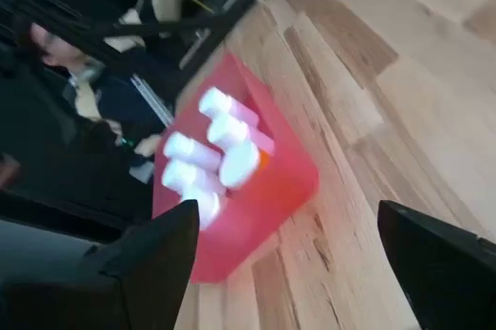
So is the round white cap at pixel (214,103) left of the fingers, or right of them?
Left
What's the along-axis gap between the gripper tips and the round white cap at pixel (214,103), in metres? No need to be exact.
0.27m
